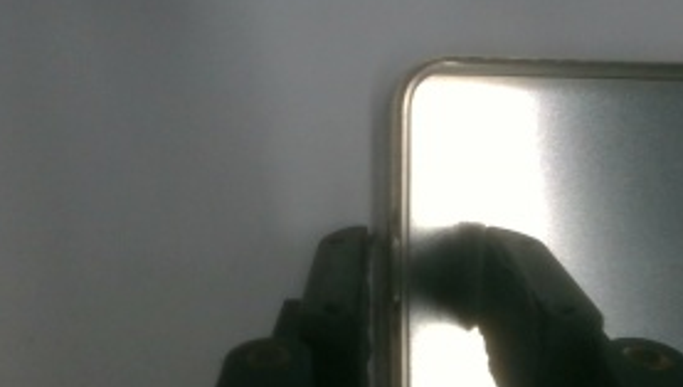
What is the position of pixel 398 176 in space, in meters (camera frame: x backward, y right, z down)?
(-0.106, 0.011, -0.003)

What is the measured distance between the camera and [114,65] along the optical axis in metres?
0.103

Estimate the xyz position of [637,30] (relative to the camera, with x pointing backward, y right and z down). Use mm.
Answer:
(-111, 63, -34)

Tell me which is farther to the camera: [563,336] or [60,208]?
[60,208]

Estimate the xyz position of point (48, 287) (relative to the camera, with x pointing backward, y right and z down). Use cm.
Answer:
(-10.4, -5.5, 1.8)

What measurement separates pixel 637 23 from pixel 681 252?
2.00 inches

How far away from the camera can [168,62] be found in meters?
0.104

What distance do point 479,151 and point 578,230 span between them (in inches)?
1.11

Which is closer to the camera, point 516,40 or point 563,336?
point 563,336

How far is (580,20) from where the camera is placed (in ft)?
0.361

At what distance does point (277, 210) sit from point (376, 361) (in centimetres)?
3.7

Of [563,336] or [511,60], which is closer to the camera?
[563,336]

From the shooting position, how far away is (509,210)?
0.352ft

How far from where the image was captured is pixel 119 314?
0.346 feet

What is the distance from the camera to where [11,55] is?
10.1 cm

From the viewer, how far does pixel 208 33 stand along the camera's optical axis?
0.104 meters

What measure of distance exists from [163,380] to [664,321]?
0.108 meters

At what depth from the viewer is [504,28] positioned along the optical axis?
10.9 centimetres

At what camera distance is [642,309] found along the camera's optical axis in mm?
113

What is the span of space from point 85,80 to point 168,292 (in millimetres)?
42
